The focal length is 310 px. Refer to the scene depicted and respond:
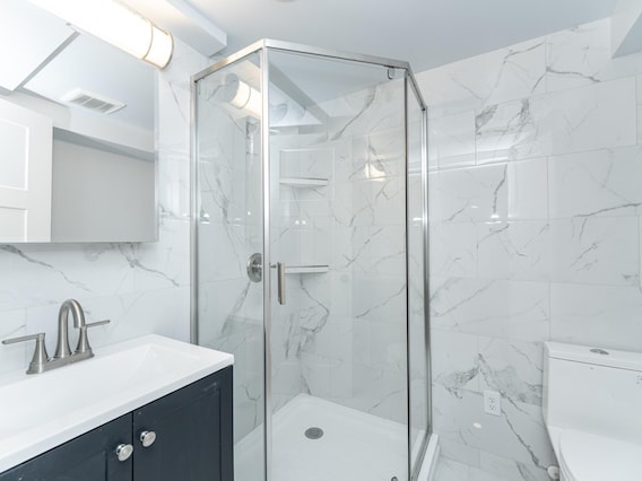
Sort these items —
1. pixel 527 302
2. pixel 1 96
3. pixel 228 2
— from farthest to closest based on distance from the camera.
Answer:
pixel 527 302 > pixel 228 2 > pixel 1 96

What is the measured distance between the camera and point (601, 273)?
143cm

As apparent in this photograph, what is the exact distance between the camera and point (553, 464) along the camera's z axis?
4.97 feet

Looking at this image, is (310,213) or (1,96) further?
(310,213)

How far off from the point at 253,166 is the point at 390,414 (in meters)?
1.44

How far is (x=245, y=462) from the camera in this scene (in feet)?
4.09

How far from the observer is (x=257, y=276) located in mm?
1234

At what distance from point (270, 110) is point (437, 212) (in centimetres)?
109

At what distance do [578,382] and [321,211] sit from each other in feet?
4.58

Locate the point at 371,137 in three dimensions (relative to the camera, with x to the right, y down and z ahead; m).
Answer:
(0.27, -0.56, 1.70)

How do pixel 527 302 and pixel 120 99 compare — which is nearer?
pixel 120 99

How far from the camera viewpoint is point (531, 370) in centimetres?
156

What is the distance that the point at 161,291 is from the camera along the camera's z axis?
1.32 metres

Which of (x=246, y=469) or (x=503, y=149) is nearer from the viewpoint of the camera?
(x=246, y=469)

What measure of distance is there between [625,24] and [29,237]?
2.29 metres

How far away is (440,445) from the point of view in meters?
1.77

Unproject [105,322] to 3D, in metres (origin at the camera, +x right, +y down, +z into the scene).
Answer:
(-0.73, 0.28, 1.05)

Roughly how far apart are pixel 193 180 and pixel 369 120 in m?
0.96

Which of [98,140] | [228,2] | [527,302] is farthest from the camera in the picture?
[527,302]

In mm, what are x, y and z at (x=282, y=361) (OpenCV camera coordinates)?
(-187, 579, 1488)

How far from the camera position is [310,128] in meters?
1.63

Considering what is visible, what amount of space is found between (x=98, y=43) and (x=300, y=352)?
1.63 metres

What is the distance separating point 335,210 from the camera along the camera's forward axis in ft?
5.73
